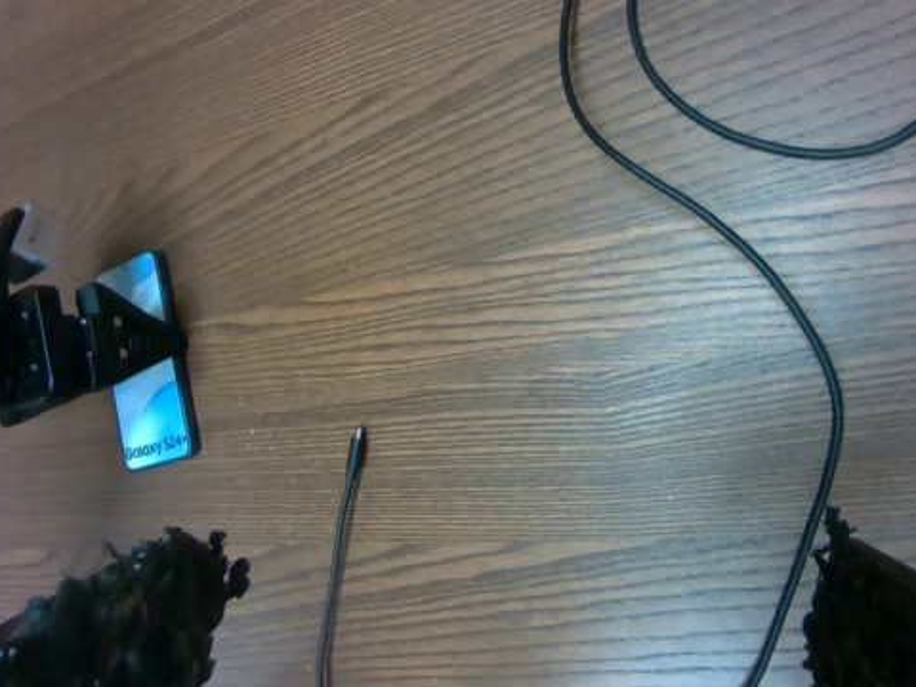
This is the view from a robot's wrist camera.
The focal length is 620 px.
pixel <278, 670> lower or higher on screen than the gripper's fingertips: Lower
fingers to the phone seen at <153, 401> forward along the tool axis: 0.319 metres
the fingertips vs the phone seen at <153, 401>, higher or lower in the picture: Lower
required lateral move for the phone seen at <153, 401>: Left
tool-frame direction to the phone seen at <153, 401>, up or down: Down
